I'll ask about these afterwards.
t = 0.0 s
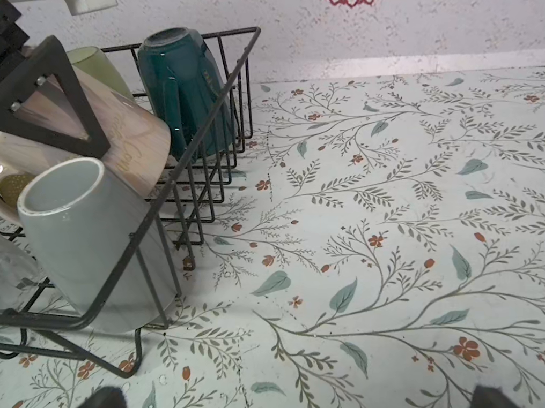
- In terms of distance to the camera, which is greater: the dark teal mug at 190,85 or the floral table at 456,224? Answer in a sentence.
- Between the dark teal mug at 190,85 and the floral table at 456,224, the object deeper in the scene is the dark teal mug.
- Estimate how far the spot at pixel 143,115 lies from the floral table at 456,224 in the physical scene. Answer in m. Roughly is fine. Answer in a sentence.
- The distance from the floral table at 456,224 to the spot at pixel 143,115 is 0.28m.
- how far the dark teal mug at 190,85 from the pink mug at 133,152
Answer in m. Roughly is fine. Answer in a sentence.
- The 3D distance between the dark teal mug at 190,85 and the pink mug at 133,152 comes to 0.11m.
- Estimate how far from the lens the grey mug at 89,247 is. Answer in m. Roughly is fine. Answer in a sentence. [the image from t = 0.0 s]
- From the lens, the grey mug at 89,247 is about 0.23m away.
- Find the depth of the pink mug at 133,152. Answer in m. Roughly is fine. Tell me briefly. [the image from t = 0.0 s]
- The pink mug at 133,152 sits 0.28m from the camera.
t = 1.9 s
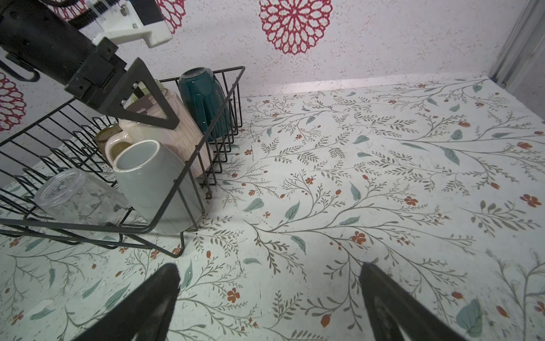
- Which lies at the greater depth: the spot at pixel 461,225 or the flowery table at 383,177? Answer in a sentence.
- Ranking the spot at pixel 461,225 and the flowery table at 383,177 by depth, the farther comes out as the flowery table at 383,177.
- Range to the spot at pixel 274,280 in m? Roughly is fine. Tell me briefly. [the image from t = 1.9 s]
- The depth at the spot at pixel 274,280 is 0.22m.
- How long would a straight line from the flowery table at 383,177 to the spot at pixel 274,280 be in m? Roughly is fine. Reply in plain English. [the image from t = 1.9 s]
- Straight-line distance, the flowery table at 383,177 to the spot at pixel 274,280: 0.21m.
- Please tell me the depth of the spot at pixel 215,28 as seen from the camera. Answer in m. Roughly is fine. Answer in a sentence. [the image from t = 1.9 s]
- Looking through the camera, the spot at pixel 215,28 is about 0.51m away.
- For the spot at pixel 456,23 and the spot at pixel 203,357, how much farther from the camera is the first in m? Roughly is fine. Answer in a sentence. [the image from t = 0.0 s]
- The depth of the spot at pixel 456,23 exceeds that of the spot at pixel 203,357 by 0.21m.
